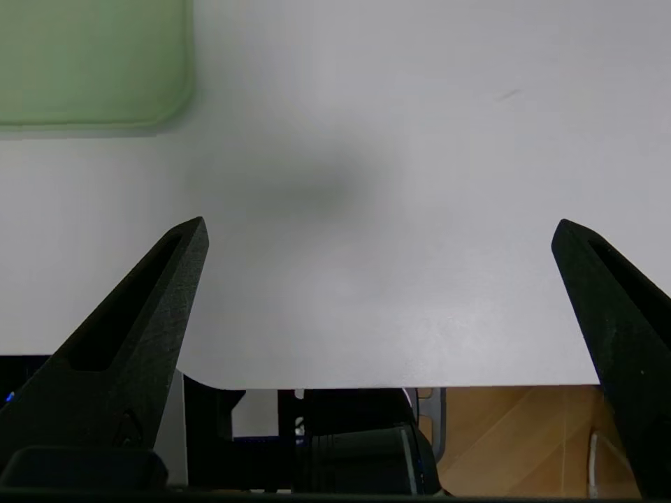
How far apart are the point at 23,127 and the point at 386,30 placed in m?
0.23

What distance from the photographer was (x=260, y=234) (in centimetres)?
28.8

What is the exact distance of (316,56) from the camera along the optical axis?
28.1cm

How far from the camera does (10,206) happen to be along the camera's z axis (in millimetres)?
288

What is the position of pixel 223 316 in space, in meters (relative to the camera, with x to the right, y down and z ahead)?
(-0.072, 0.042, 0.291)

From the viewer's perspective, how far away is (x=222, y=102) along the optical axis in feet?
0.93

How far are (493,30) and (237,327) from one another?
246 millimetres

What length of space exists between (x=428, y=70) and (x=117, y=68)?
19.2 cm

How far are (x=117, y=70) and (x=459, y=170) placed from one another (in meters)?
0.22

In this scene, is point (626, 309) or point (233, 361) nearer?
point (626, 309)

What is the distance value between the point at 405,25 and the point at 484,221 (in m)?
0.13

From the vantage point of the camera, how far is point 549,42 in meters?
0.28

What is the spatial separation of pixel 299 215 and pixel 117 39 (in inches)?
6.13

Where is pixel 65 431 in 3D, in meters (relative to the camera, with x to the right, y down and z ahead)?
(-0.038, 0.025, 0.063)

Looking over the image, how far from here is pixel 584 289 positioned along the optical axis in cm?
10.3

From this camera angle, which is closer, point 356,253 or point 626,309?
point 626,309

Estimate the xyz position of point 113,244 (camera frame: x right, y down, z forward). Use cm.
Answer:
(-14.1, -0.5, 28.9)

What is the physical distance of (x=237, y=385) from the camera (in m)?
0.29

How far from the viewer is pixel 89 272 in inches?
11.43

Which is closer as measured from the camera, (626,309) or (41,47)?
(626,309)

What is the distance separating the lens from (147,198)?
287mm
